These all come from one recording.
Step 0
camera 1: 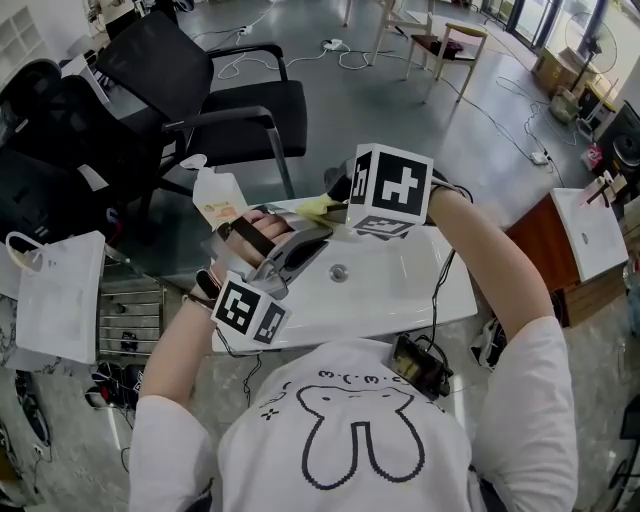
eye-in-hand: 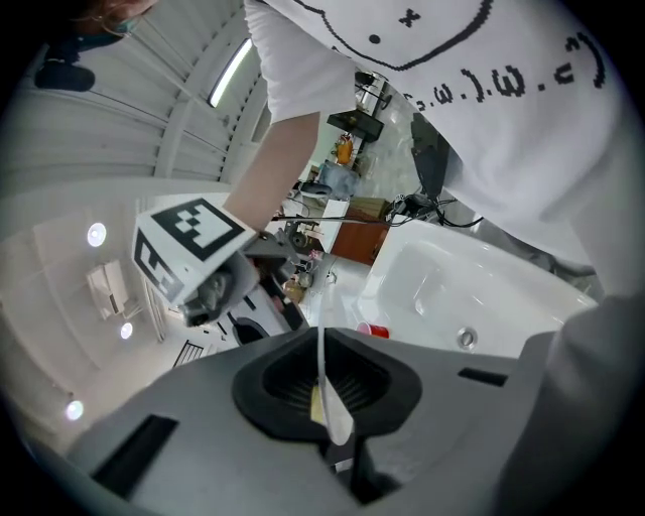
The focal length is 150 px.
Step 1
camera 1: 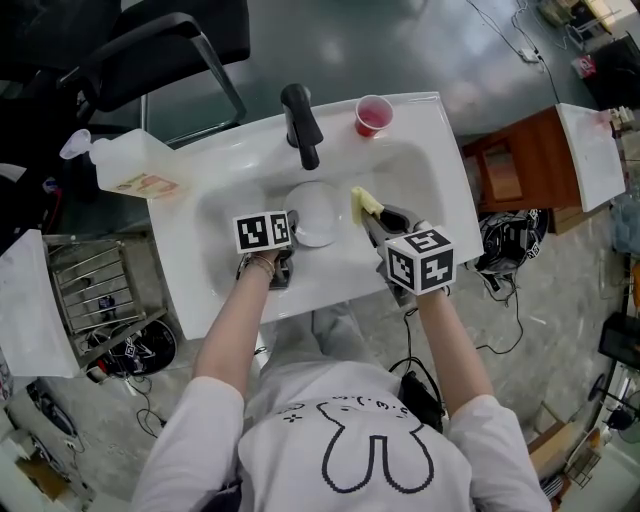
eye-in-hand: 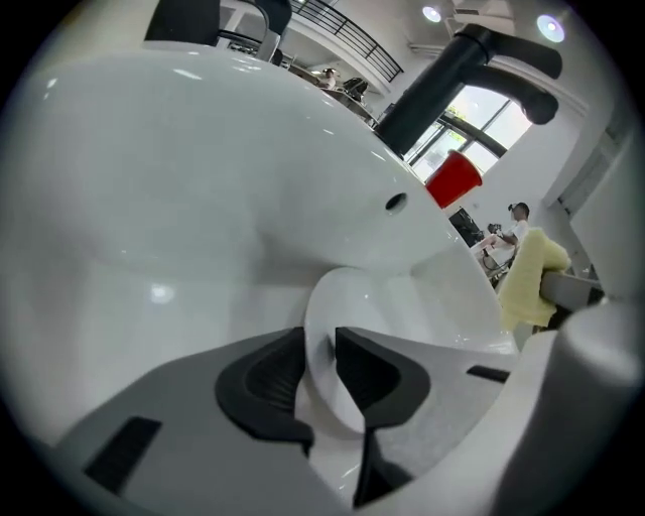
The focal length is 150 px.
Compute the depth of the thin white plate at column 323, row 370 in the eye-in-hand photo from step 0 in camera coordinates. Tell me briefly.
Close to 9.2 cm.
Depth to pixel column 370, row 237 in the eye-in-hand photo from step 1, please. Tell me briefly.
Estimated at 13.7 cm.
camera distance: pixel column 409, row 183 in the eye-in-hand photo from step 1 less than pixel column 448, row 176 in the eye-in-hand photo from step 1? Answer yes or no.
yes
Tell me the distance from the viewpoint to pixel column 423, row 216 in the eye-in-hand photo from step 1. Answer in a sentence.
The depth is 14.3 cm.
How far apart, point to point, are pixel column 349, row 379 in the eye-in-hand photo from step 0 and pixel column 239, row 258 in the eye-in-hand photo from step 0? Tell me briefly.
Straight line: 11.3 cm.
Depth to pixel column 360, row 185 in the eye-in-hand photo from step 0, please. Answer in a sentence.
That's 301.9 cm.
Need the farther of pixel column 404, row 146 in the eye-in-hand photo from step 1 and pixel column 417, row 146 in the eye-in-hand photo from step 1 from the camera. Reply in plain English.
Pixel column 417, row 146 in the eye-in-hand photo from step 1, by depth.
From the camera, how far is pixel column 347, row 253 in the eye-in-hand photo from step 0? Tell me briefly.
121.8 cm.
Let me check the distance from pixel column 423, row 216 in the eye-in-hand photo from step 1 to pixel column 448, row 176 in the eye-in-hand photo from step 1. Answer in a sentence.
That's roughly 10.7 cm.
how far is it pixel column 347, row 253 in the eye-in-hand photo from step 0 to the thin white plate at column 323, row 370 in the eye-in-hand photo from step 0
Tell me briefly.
About 115.1 cm.
